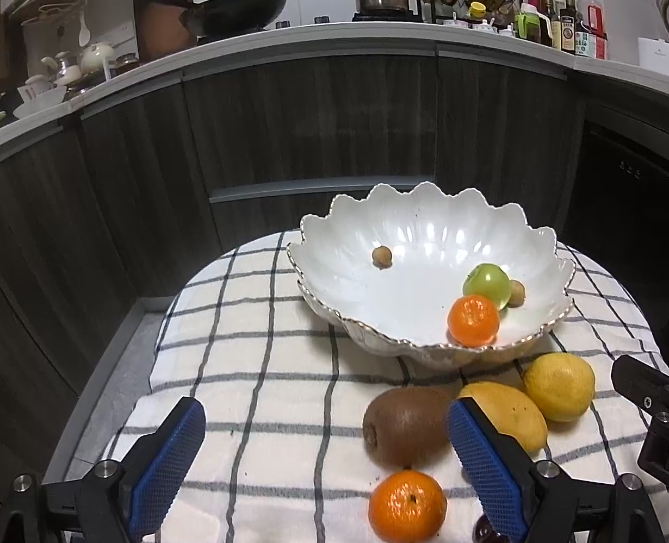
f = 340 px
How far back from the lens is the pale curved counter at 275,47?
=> 63 cm
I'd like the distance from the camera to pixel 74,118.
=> 67 cm
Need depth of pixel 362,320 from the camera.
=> 32 cm
